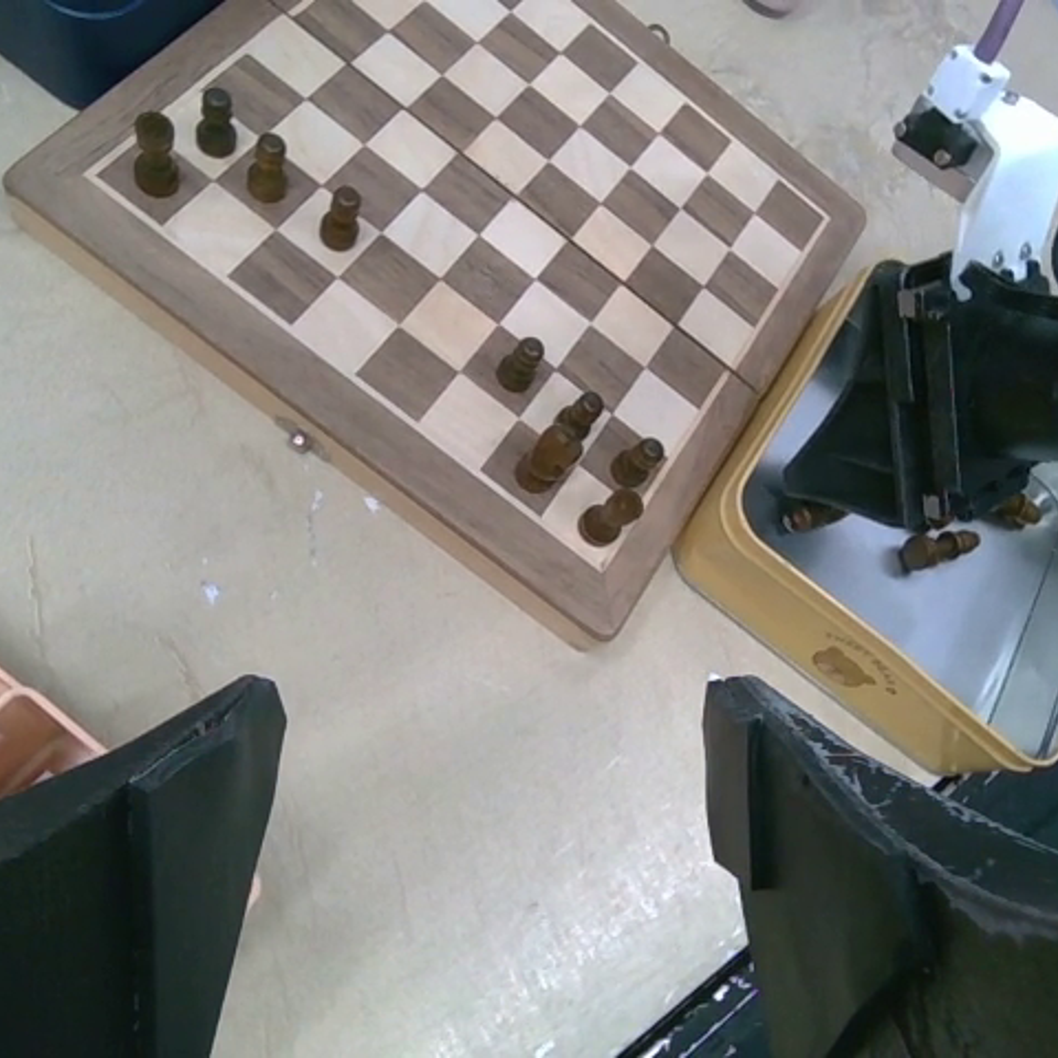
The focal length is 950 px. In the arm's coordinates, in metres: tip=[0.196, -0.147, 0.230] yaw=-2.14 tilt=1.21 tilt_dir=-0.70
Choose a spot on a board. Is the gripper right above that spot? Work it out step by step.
Board: pixel (596, 219)
Spot straight below the gripper: (330, 807)
Gap right in the image ≈ 0.095 m
Gap up in the image ≈ 0.259 m
Image right, in the arm's axes = (cos(yaw), sin(yaw)) = (cos(-2.14), sin(-2.14)) = (-0.539, -0.842)
Image up, in the arm's axes = (-sin(yaw), cos(yaw)) = (0.842, -0.539)
Move = gap right × image right + gap up × image up = 0.095 × (-0.539, -0.842) + 0.259 × (0.842, -0.539) = (0.167, -0.220) m
New position = tip + move = (0.196, -0.147) + (0.167, -0.220) = (0.363, -0.367) m
Length of the move = √(0.167² + (-0.220)²) = 0.276 m
Lined up (within 0.02 m)? 0.276 ≥ 0.02, so no
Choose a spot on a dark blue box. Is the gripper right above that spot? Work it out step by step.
Dark blue box: pixel (76, 42)
Spot straight below the gripper: (330, 807)
Gap right in the image ≈ -0.122 m
Gap up in the image ≈ 0.271 m
Image right, in the arm's axes = (cos(yaw), sin(yaw)) = (cos(-2.14), sin(-2.14)) = (-0.539, -0.842)
Image up, in the arm's axes = (-sin(yaw), cos(yaw)) = (0.842, -0.539)
Move = gap right × image right + gap up × image up = -0.122 × (-0.539, -0.842) + 0.271 × (0.842, -0.539) = (0.294, -0.043) m
New position = tip + move = (0.196, -0.147) + (0.294, -0.043) = (0.490, -0.190) m
Length of the move = √(0.294² + (-0.043)²) = 0.297 m
Lined up (within 0.02 m)? 0.297 ≥ 0.02, so no
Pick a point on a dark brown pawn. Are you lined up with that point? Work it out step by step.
Dark brown pawn: pixel (153, 170)
Spot straight below the gripper: (330, 807)
Gap right in the image ≈ -0.088 m
Gap up in the image ≈ 0.224 m
Image right, in the arm's axes = (cos(yaw), sin(yaw)) = (cos(-2.14), sin(-2.14)) = (-0.539, -0.842)
Image up, in the arm's axes = (-sin(yaw), cos(yaw)) = (0.842, -0.539)
Move = gap right × image right + gap up × image up = -0.088 × (-0.539, -0.842) + 0.224 × (0.842, -0.539) = (0.236, -0.047) m
New position = tip + move = (0.196, -0.147) + (0.236, -0.047) = (0.432, -0.194) m
Length of the move = √(0.236² + (-0.047)²) = 0.241 m
Lined up (within 0.02 m)? 0.241 ≥ 0.02, so no
